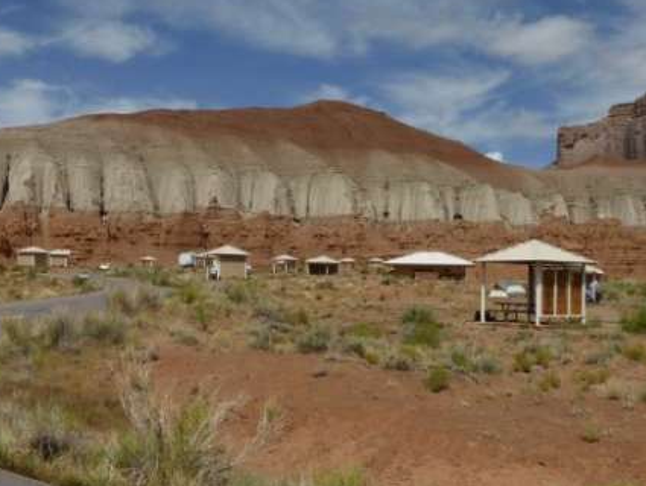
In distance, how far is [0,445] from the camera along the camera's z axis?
25.9 feet

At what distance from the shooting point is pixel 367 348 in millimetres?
18317

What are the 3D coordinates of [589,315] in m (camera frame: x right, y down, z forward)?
(9.93, 2.70, 31.30)

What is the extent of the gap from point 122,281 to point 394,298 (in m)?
15.6

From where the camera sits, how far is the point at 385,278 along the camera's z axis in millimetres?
56212

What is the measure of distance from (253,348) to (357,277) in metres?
39.7

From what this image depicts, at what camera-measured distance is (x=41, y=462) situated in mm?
7571

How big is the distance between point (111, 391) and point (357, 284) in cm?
3384

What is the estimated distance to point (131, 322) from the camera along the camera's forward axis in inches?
833

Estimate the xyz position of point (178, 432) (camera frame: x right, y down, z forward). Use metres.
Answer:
(-1.11, 1.47, 6.80)

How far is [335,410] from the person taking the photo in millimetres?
13059

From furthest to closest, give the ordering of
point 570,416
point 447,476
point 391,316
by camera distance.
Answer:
point 391,316
point 570,416
point 447,476

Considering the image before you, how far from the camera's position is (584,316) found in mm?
27126

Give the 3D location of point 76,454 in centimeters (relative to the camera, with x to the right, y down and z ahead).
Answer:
(-217, 190, 790)

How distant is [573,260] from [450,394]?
45.5 ft

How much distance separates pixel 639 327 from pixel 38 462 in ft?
66.6

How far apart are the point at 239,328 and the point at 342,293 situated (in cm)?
1804

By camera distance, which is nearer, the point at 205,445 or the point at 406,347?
the point at 205,445

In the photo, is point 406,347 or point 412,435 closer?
point 412,435

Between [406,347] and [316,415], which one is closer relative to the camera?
[316,415]

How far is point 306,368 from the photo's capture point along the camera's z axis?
52.7 ft

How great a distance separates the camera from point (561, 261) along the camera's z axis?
85.8ft

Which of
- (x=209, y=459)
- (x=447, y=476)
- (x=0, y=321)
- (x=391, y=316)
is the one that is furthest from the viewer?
(x=391, y=316)
